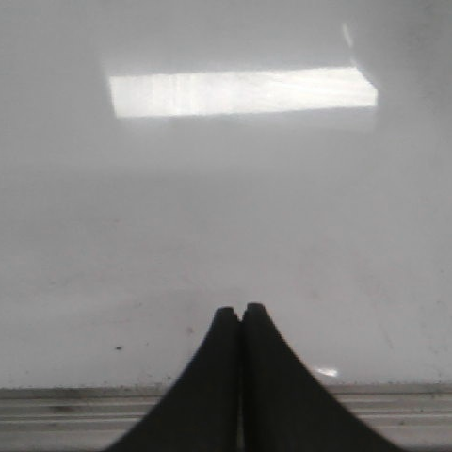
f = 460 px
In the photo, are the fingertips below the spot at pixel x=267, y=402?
no

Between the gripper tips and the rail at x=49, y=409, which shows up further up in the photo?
the gripper tips

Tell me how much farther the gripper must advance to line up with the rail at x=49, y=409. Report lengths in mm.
31

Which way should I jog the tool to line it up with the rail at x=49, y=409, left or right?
left

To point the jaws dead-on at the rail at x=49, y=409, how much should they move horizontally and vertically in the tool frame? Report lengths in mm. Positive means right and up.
(-67, -49)

